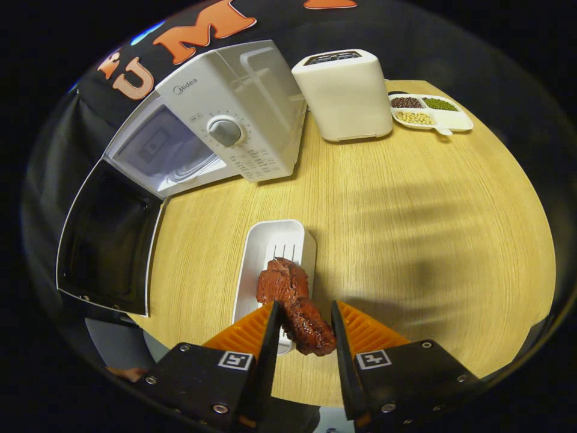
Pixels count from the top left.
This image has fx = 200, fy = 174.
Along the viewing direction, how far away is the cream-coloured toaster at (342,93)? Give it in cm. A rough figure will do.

roughly 20 cm

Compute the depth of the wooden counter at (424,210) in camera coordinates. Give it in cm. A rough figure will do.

roughly 20 cm

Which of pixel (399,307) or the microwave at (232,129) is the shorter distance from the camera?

pixel (399,307)

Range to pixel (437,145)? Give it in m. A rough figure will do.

roughly 0.22 m

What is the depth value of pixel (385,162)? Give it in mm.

roughly 248 mm

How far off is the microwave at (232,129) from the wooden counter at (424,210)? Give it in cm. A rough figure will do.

roughly 26 cm

